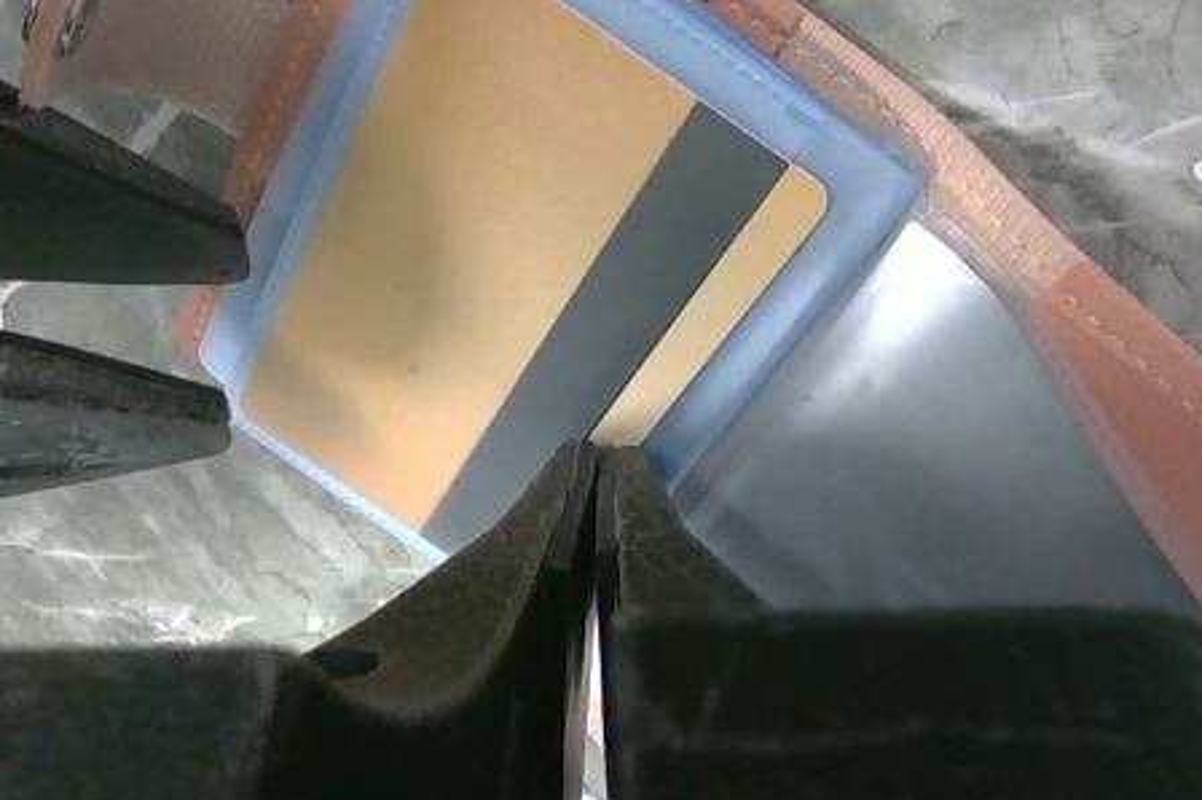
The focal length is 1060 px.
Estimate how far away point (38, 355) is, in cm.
11.3
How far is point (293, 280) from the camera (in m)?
0.15
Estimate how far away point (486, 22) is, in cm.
12.6
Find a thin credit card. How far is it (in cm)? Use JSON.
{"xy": [548, 232], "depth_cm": 13.5}
